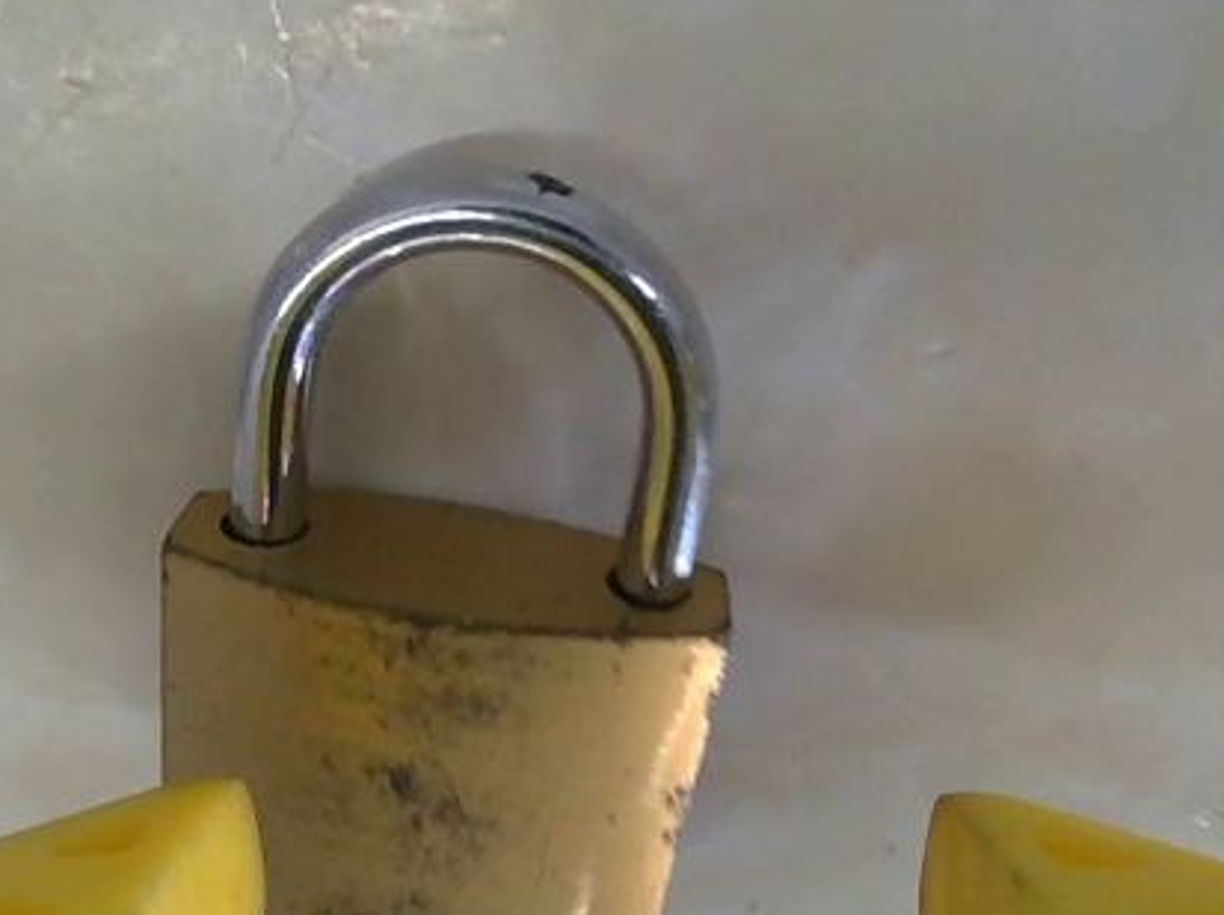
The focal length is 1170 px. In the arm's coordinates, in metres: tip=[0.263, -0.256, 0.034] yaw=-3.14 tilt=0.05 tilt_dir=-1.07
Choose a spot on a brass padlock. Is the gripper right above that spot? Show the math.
Brass padlock: at (454, 700)
Going straight down, the gripper lands at: (593, 798)
Error right in the image ≈ -0.011 m
Error up in the image ≈ 0.010 m
Image right, in the arm's axes = (cos(yaw), sin(yaw)) = (cos(-3.14), sin(-3.14)) = (-1.000, -0.002)
Image up, in the arm's axes = (-sin(yaw), cos(yaw)) = (0.002, -1.000)
Move = error right × image right + error up × image up = -0.011 × (-1.000, -0.002) + 0.010 × (0.002, -1.000) = (0.011, -0.010) m
Target = tip + move = (0.263, -0.256) + (0.011, -0.010) = (0.274, -0.266) m
Distance to move = √(0.011² + (-0.010)²) = 0.015 m
Lined up (within 0.02 m)? 0.015 < 0.02, so yes
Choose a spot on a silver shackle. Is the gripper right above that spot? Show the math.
Silver shackle: at (434, 202)
Going straight down, the gripper lands at: (593, 798)
Error right in the image ≈ -0.013 m
Error up in the image ≈ 0.048 m
Image right, in the arm's axes = (cos(yaw), sin(yaw)) = (cos(-3.14), sin(-3.14)) = (-1.000, -0.002)
Image up, in the arm's axes = (-sin(yaw), cos(yaw)) = (0.002, -1.000)
Move = error right × image right + error up × image up = -0.013 × (-1.000, -0.002) + 0.048 × (0.002, -1.000) = (0.013, -0.048) m
Target = tip + move = (0.263, -0.256) + (0.013, -0.048) = (0.276, -0.304) m
Distance to move = √(0.013² + (-0.048)²) = 0.050 m
Lined up (within 0.02 m)? 0.050 ≥ 0.02, so no
